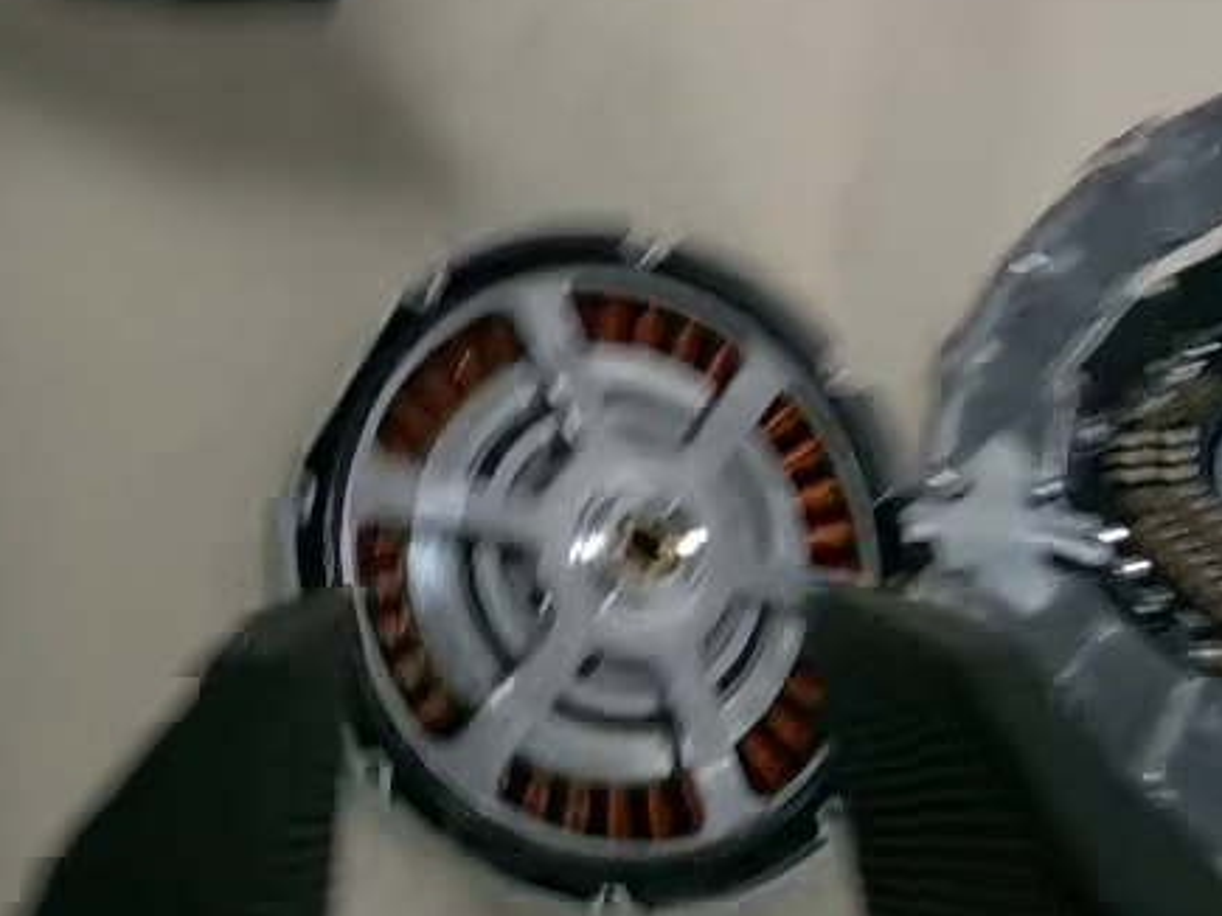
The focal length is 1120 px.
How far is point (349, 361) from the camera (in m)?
0.17
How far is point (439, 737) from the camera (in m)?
0.14
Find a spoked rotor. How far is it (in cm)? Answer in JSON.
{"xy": [613, 546], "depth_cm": 14.9}
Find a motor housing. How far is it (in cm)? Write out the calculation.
Position in the image: (414, 428)
Edges: (511, 875), (649, 247)
Apparent size = √((649 - 511)² + (875 - 247)²) = 643 px
Actual size ≈ 8.6 cm
Distance = focal length × actual size / apparent size = 1120 × 8.6 / 643 = 15.0 cm
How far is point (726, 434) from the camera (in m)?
0.15
